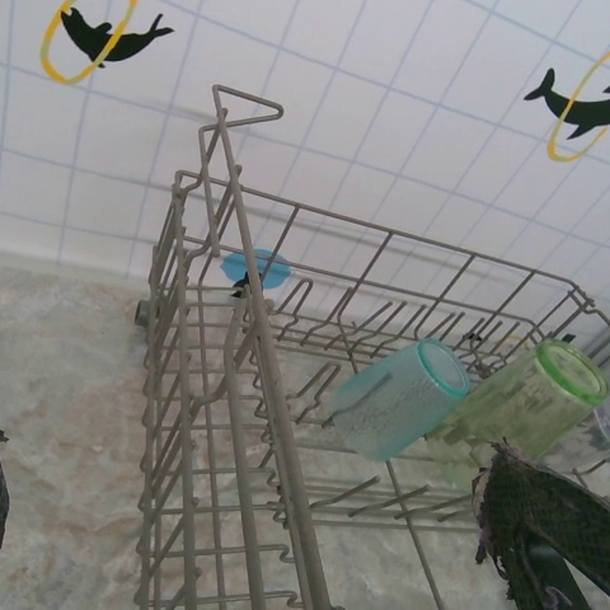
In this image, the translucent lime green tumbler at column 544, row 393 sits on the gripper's right.
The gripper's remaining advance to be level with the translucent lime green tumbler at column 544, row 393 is 24.0cm.
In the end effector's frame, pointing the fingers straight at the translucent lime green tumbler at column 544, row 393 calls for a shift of 23.3cm to the right and 16.1cm down.
